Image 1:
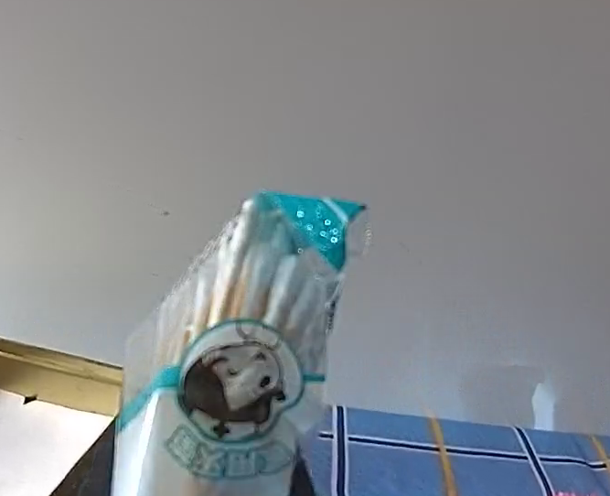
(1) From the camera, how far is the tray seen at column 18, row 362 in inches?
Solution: 14.0
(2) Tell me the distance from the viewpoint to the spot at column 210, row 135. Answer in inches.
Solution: 15.5
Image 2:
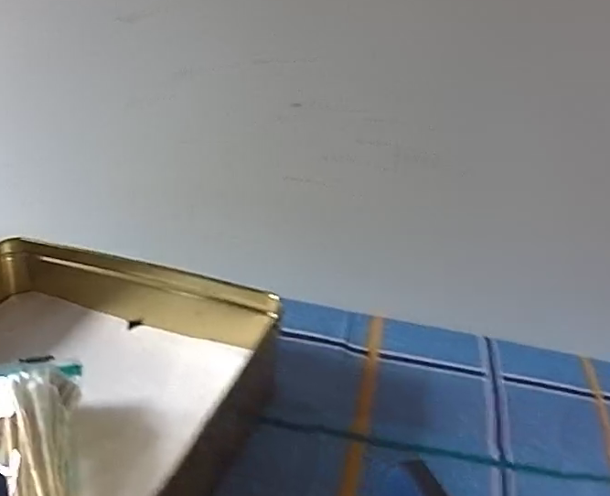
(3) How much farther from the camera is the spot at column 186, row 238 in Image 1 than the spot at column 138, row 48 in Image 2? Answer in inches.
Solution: 2.6
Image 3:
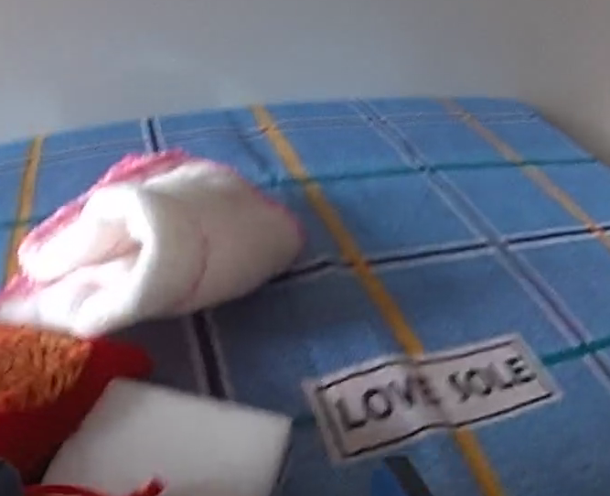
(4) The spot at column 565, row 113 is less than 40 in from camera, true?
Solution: Yes
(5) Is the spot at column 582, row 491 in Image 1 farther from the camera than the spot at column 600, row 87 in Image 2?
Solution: Yes
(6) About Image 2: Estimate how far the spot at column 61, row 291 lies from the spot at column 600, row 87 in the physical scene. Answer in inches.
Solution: 14.6
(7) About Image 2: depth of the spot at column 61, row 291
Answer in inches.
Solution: 13.4
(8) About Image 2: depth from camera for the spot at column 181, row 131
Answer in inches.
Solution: 14.2
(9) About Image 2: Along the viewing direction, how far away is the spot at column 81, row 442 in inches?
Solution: 9.4
